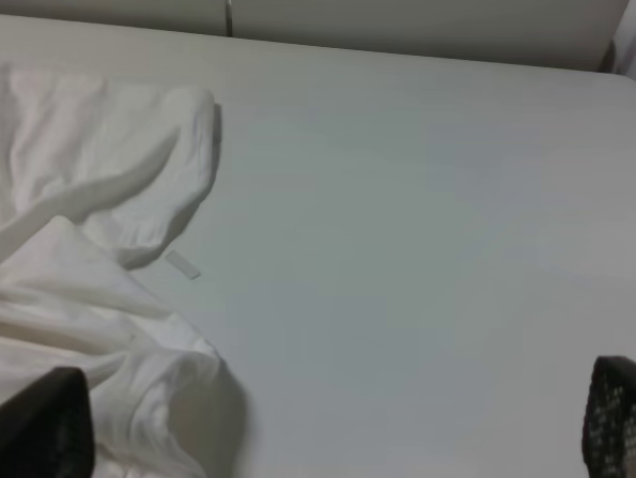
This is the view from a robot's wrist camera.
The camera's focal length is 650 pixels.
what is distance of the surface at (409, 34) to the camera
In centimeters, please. 72.2cm
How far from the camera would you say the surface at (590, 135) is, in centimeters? 62.7cm
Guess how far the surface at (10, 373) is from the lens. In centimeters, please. 35.1cm
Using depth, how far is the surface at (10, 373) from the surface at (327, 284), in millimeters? 210mm
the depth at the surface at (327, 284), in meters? 0.466m
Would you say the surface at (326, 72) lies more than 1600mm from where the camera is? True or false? false
